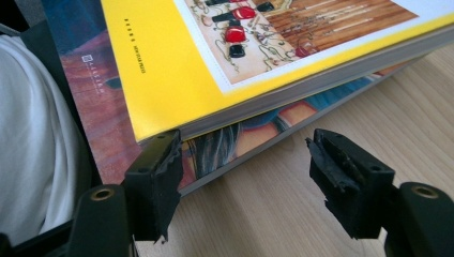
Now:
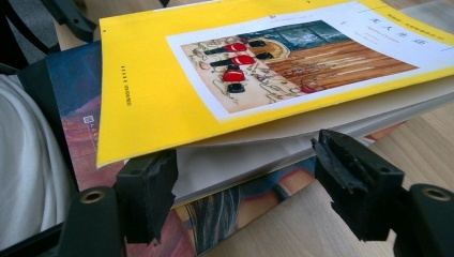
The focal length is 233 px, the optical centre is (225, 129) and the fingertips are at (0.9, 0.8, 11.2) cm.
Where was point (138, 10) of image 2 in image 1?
out of view
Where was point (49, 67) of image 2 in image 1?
[45, 10]
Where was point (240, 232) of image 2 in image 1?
[239, 168]
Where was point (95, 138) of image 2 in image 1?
[95, 75]
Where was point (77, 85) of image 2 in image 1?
[74, 26]
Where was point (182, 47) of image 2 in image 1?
out of view
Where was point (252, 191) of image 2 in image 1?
[251, 123]
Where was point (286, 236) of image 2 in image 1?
[287, 177]
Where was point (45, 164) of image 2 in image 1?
[53, 116]
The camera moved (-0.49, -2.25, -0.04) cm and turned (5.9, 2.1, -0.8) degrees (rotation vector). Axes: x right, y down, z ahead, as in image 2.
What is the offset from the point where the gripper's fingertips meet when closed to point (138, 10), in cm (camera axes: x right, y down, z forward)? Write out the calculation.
Match in image 1: out of view, so can't triangulate
Depth ≈ 27.6 cm
Right of the camera = (x - centre x) · depth / focal length = (138 - 225) · 27.6 / 233 = -10.3 cm
Down from the camera = (y - centre y) · depth / focal length = (10 - 129) · 27.6 / 233 = -14.1 cm
From the fingertips = (right, down, depth) - fingertips = (-10.3, -14.1, 27.6) - (0.9, 0.8, 11.2) = (-11.2, -14.9, 16.4) cm
Between the fingers? no
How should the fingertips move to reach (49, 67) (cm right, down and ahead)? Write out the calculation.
Match in image 1: (45, 10)
Lens distortion: small
With the camera's turn undone = (45, 10) rotated by (-5.9, -2.1, 0.8) degrees = (41, 33)
Shift in y = 33 - 67 = -34 px
Pixels from centre = 33 - 129 = -96 px
Depth = (focal length · move down - pixels from centre · move ahead) / shift = (233 · (-2.25) - (-96) · (-0.04)) / (-34) = (-524.25 - 3.84) / (-34) = -528.09 / (-34) = 15.5 cm
Right of the camera ≈ -11.9 cm
Down from the camera ≈ -4.1 cm
From the fingertips = (right, down, depth) - fingertips = (-11.9, -4.1, 15.5) - (0.9, 0.8, 11.2) = (-12.8, -4.9, 4.3) cm
Between the fingers? no
